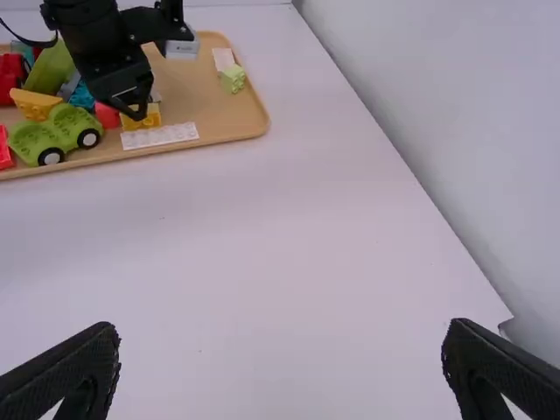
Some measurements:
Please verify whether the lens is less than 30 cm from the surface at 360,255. Nope
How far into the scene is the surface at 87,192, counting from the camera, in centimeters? 40
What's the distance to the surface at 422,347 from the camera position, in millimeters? 350
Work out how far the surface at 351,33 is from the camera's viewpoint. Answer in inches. 24
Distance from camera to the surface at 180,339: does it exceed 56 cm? Nope
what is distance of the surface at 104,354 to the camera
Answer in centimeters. 9
